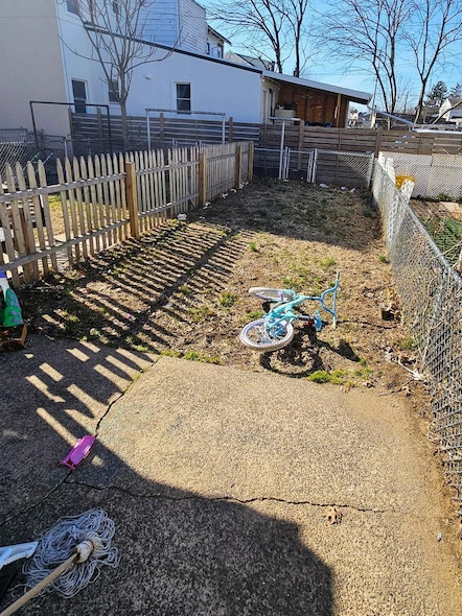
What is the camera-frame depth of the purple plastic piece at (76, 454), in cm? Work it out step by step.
Edge pixels: (93, 435), (67, 467)
Real span across the line of sight ~ 27.9 cm
Span in the image = sqrt((93 - 67)**2 + (467 - 435)**2) = 41 px
Focal length ~ 380 px
Distance from the camera = focal length * real span / span in the image = 380 * 27.9 / 41 = 258.6 cm
